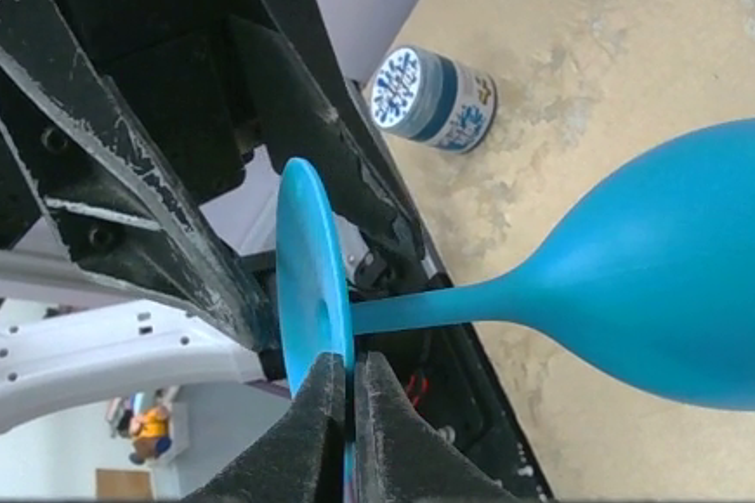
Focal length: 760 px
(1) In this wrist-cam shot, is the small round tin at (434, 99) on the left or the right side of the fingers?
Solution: right
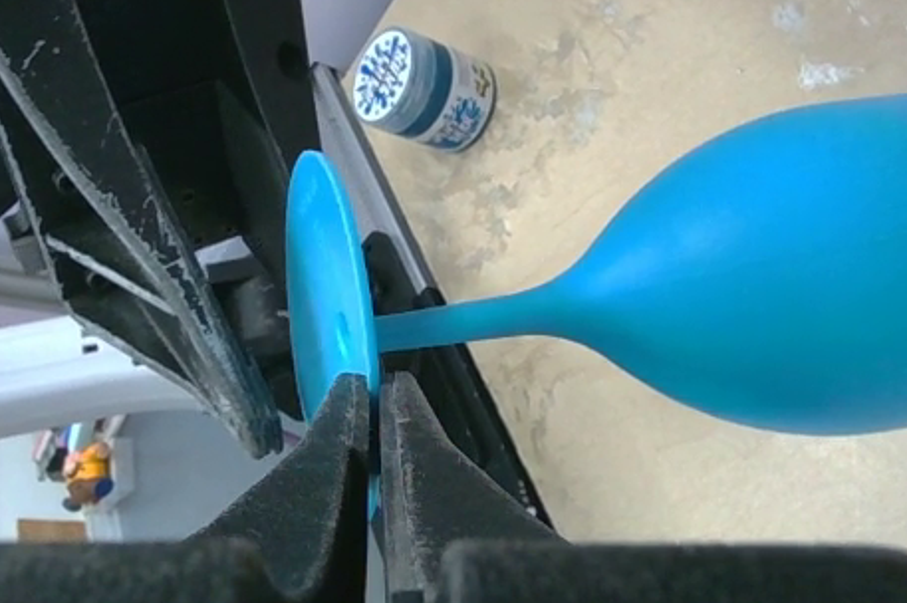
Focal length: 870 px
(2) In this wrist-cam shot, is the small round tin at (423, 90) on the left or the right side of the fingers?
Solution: right
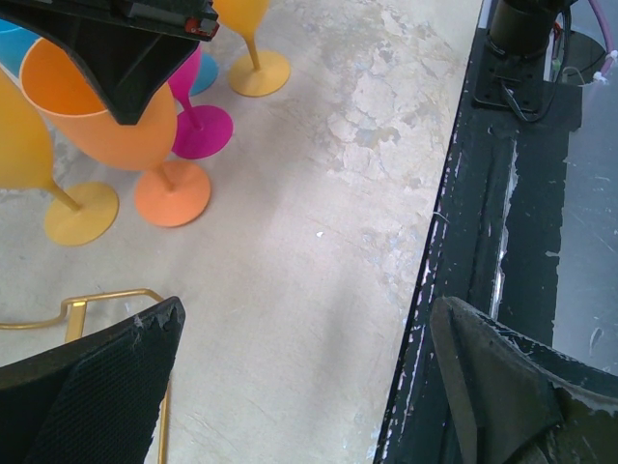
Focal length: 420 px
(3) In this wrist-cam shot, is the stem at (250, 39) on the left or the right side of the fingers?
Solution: left
